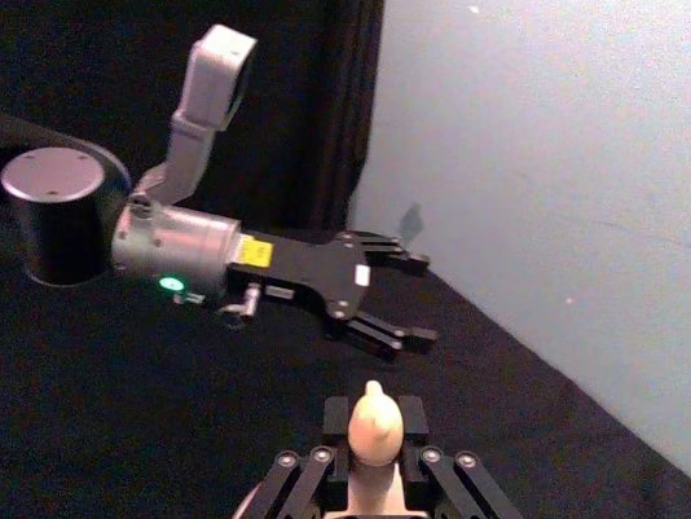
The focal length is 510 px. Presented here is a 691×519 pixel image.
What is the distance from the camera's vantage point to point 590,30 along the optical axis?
51.3cm

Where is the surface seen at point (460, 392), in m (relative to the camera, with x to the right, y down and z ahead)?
(0.110, 0.127, 0.487)

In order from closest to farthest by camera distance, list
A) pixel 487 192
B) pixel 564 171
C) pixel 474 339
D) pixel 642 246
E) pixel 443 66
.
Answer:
1. pixel 642 246
2. pixel 564 171
3. pixel 474 339
4. pixel 487 192
5. pixel 443 66

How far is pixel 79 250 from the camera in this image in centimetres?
33.6

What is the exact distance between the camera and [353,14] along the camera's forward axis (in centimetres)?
89.7

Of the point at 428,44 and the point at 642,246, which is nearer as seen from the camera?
the point at 642,246

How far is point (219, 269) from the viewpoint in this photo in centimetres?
34.2

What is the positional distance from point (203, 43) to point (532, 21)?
475 millimetres

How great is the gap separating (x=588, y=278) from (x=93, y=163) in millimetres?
467

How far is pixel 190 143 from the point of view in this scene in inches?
11.21

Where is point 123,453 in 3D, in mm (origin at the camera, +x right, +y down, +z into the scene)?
(-156, 136, 359)

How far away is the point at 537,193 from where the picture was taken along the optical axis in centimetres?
58.7

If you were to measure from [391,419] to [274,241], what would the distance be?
24.3 centimetres

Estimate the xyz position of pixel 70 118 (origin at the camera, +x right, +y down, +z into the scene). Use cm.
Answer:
(-44.2, -22.7, 81.4)

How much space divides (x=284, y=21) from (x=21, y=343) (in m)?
0.682

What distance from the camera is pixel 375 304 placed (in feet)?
2.103

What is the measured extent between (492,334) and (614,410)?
153mm

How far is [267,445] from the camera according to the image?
389 millimetres

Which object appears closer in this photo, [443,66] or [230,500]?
[230,500]

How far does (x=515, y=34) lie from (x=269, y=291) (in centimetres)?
47.2

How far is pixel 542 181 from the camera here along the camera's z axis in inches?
22.77

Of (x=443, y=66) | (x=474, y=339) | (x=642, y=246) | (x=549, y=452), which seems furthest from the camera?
(x=443, y=66)
